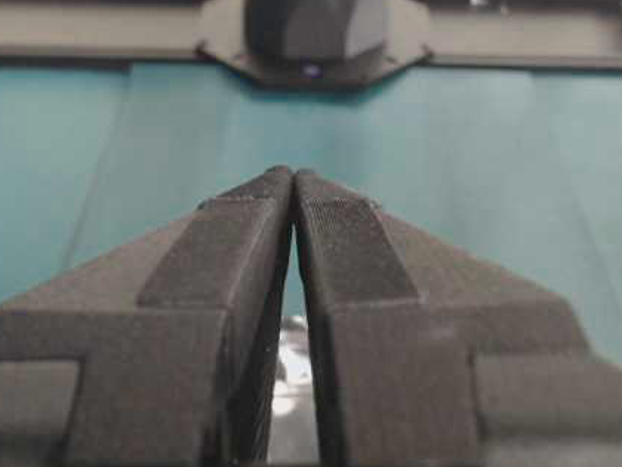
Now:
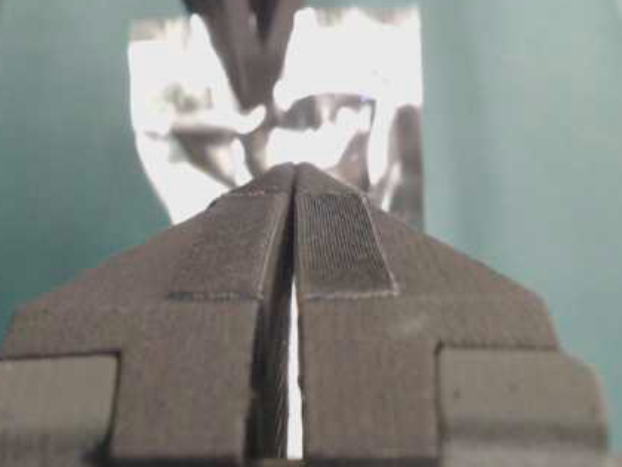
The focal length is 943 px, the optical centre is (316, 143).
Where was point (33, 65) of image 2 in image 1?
[105, 210]
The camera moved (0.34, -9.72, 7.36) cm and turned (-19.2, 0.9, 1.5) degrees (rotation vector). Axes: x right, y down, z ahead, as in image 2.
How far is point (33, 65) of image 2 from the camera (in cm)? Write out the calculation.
Same point in image 1: (105, 210)
Lens distortion: small
Corrected for the turn = (105, 210) rotated by (19.2, -0.9, -1.5) degrees = (80, -106)
Parallax in y = -106 - 65 = -171 px
Pixels from centre = -106 - 143 = -249 px
Depth = (focal length · move down - pixels from centre · move ahead) / parallax = (943 · (-9.72) - (-249) · 7.36) / (-171) = (-9165.96 - (-1832.64)) / (-171) = -7333.32 / (-171) = 42.9 cm
